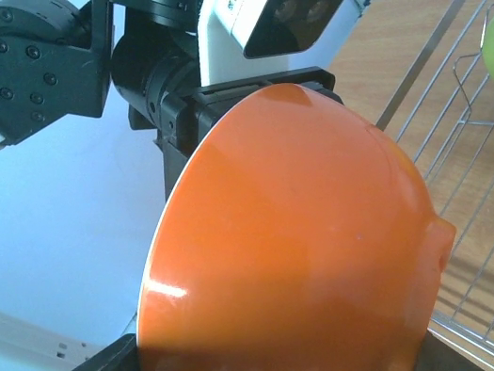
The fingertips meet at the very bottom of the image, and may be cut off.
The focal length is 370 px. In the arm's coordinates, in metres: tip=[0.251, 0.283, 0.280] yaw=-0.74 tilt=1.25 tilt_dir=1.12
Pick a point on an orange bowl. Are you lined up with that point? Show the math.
Orange bowl: at (302, 245)
Spot straight below the gripper: (278, 354)
Gap right in the image: about 0.024 m
Gap up in the image: about 0.012 m
Image right, in the arm's axes = (cos(yaw), sin(yaw)) = (cos(-0.74), sin(-0.74)) = (0.738, -0.674)
Image up, in the arm's axes = (-sin(yaw), cos(yaw)) = (0.674, 0.738)
Move = gap right * image right + gap up * image up = 0.024 * (0.738, -0.674) + 0.012 * (0.674, 0.738) = (0.026, -0.007) m
Target = tip + move = (0.251, 0.283) + (0.026, -0.007) = (0.277, 0.276) m
Length of the move = sqrt(0.026^2 + (-0.007)^2) = 0.027 m
Lined up (within 0.02 m)? 0.027 >= 0.02, so no
